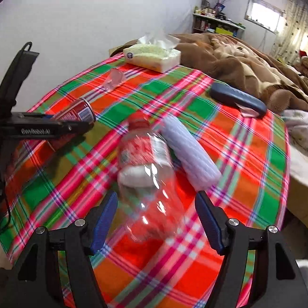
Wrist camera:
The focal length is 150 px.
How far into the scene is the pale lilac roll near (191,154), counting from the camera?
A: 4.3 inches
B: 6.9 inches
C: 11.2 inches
B
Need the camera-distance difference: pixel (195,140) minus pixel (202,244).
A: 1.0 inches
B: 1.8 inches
B
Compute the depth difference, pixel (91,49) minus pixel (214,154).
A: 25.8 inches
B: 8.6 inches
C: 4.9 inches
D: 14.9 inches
A
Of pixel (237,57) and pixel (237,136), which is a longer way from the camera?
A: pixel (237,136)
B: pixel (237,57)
B
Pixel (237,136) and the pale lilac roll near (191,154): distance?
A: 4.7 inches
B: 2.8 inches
A
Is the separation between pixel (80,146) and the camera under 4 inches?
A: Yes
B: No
B
